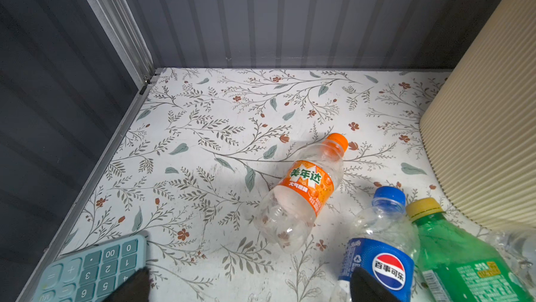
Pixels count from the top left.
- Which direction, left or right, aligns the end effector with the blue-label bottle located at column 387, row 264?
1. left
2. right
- 2.
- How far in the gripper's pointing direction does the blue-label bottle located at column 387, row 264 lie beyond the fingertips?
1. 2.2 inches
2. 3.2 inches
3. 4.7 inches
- 1.
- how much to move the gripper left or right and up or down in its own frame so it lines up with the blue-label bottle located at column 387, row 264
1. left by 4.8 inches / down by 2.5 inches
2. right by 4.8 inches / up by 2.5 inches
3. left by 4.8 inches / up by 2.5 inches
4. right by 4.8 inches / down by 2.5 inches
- 4.
